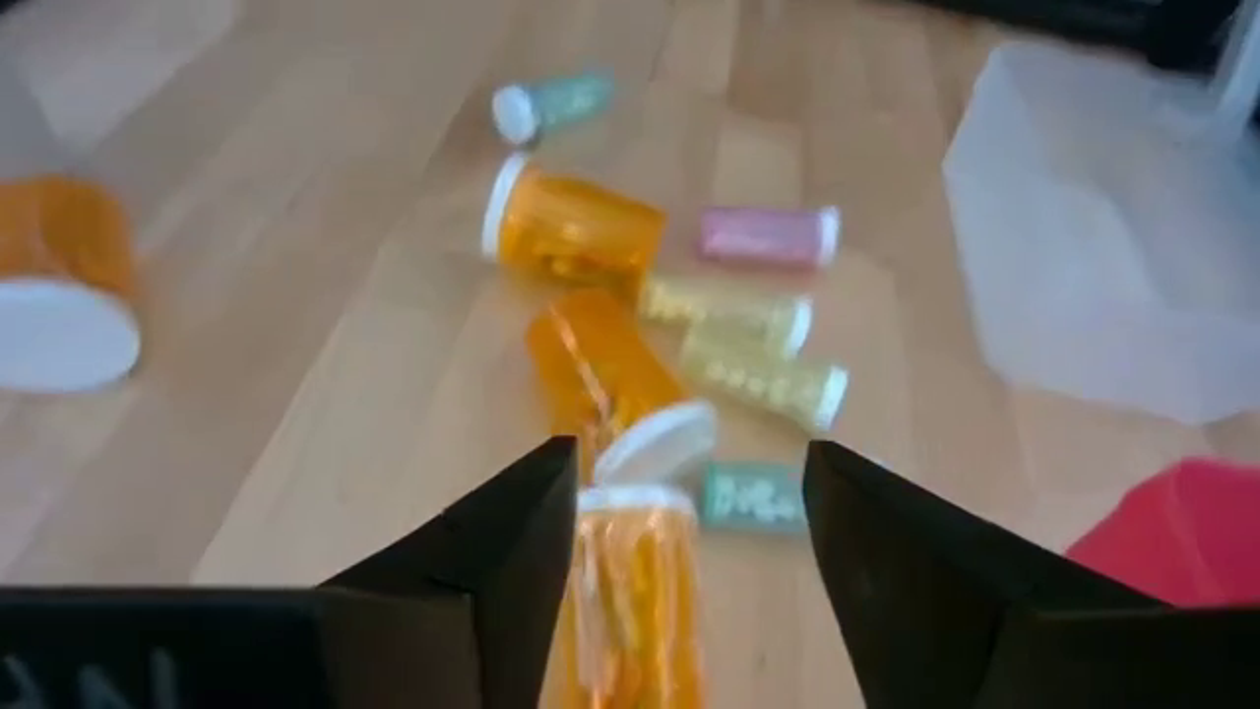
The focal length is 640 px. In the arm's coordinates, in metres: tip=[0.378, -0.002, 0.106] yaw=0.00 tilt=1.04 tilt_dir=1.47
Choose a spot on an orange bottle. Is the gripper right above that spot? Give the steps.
Orange bottle: pixel (629, 589)
Going straight down, the gripper lands at: (630, 610)
Offset right in the image ≈ 0.000 m
Offset up in the image ≈ 0.005 m
Image right, in the arm's axes = (cos(yaw), sin(yaw)) = (cos(0.00), sin(0.00)) = (1.000, 0.000)
Image up, in the arm's axes = (-sin(yaw), cos(yaw)) = (0.000, 1.000)
Move = offset right × image right + offset up × image up = 0.000 × (1.000, 0.000) + 0.005 × (0.000, 1.000) = (0.000, 0.005) m
New position = tip + move = (0.378, -0.002) + (0.000, 0.005) = (0.378, 0.003) m
Length of the move = √(0.000² + 0.005²) = 0.005 m
Lined up (within 0.02 m)? 0.005 < 0.02, so yes
